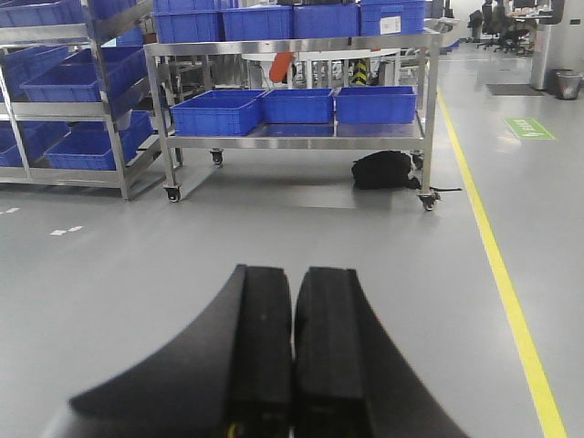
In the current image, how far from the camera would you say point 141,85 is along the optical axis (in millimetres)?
2864

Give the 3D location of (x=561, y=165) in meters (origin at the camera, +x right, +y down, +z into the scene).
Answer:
(1.752, -0.211, 2.835)

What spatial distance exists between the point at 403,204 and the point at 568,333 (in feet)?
3.54

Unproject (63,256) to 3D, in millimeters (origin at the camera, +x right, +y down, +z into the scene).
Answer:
(-988, 262, 2068)

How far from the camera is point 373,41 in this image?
84.46 inches

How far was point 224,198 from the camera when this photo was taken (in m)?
2.61

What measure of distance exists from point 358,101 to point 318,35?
0.48 m

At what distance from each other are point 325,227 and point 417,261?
494mm

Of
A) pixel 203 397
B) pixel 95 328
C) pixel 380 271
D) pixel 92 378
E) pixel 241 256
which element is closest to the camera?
pixel 203 397

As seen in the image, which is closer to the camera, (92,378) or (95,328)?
(92,378)

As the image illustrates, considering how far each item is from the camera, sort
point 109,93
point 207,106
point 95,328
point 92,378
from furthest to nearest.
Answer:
point 207,106
point 109,93
point 95,328
point 92,378

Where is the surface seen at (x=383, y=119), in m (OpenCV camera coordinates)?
(0.589, -0.459, 2.580)

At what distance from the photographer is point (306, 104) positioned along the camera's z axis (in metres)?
2.65

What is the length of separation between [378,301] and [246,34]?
146.0 cm

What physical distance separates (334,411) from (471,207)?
2.48 metres

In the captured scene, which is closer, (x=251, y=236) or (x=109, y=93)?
(x=251, y=236)

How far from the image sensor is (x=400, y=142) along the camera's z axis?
225.7 centimetres

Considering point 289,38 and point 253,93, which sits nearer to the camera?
point 289,38

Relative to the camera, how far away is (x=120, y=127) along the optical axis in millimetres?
2790

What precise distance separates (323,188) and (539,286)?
50.63 inches

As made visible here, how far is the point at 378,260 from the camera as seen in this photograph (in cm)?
189.6

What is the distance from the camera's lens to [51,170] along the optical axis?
2.70m

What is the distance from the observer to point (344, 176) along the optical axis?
112.32 inches
